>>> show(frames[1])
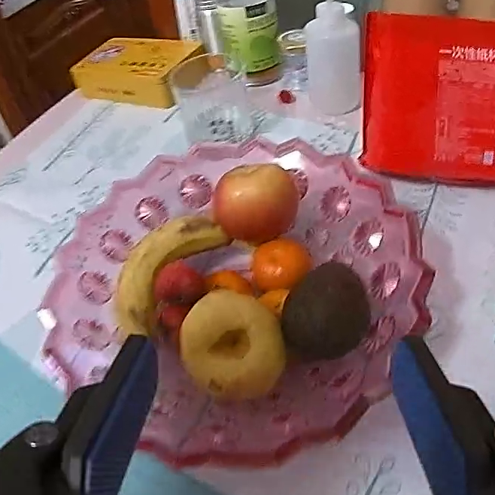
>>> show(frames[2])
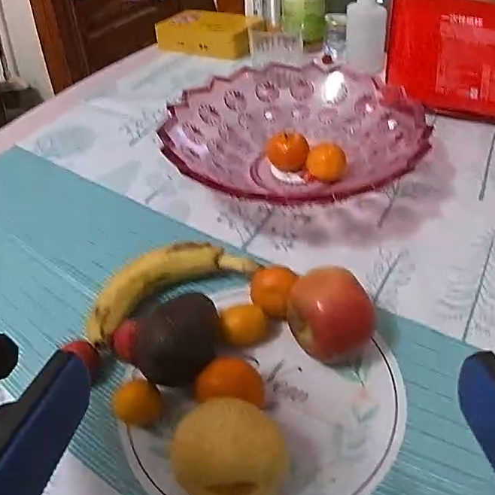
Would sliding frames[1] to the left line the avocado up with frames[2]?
Yes.

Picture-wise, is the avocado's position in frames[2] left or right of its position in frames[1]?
Left.

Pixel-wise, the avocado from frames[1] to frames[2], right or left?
Left.

